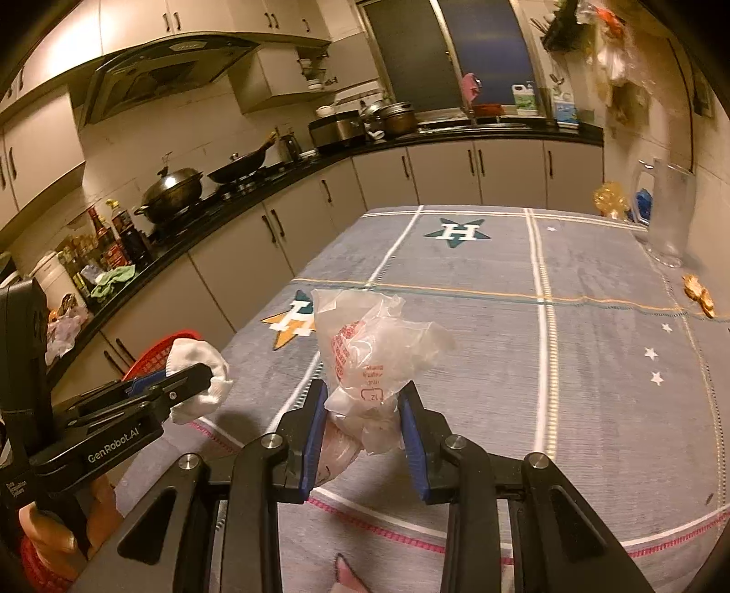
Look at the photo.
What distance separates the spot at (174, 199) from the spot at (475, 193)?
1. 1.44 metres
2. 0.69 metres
1.
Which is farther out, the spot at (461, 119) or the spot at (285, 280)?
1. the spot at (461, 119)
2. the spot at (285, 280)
1.
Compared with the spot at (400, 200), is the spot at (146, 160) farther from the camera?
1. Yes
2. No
2.
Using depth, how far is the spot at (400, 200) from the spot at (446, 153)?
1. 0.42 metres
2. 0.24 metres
1.
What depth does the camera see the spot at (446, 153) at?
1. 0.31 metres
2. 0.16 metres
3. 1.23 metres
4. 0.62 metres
3.
